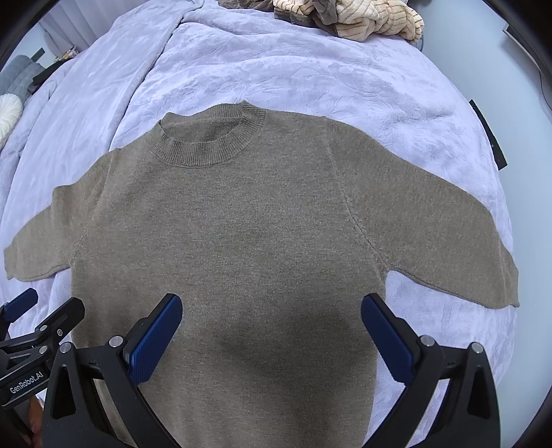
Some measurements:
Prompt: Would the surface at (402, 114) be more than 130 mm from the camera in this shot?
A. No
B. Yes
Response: B

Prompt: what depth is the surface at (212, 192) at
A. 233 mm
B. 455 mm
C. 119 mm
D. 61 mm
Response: A

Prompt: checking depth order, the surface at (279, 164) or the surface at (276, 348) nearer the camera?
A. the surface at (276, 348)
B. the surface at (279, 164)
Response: A

